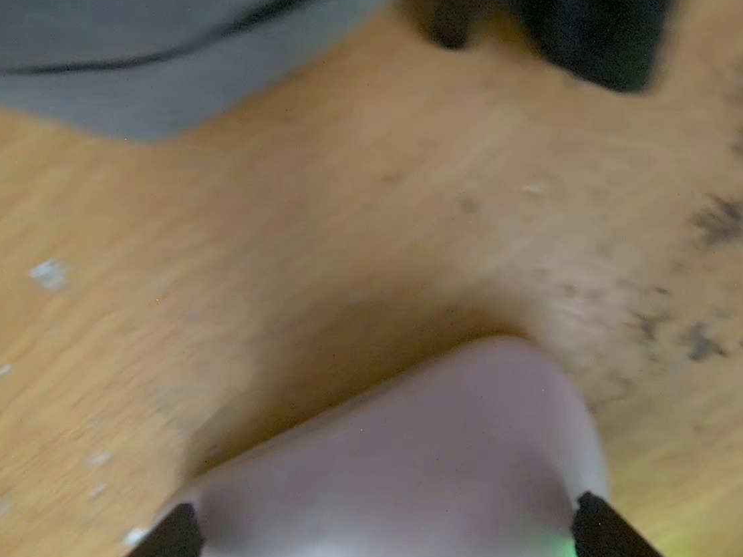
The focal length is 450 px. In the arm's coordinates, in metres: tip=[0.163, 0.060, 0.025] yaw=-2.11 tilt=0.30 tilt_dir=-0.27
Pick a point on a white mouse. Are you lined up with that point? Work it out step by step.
White mouse: at (393, 463)
Going straight down, the gripper lands at: (371, 527)
Error right in the picture ≈ 0.004 m
Error up in the picture ≈ 0.012 m
Picture right, in the arm's axes = (cos(yaw), sin(yaw)) = (cos(-2.11), sin(-2.11)) = (-0.513, -0.858)
Picture up, in the arm's axes = (-sin(yaw), cos(yaw)) = (0.858, -0.513)
Move = error right × picture right + error up × picture up = 0.004 × (-0.513, -0.858) + 0.012 × (0.858, -0.513) = (0.008, -0.010) m
Goal = tip + move = (0.163, 0.060) + (0.008, -0.010) = (0.171, 0.050) m
Length of the move = √(0.008² + (-0.010)²) = 0.013 m
Lined up (within 0.02 m)? 0.013 < 0.02, so yes
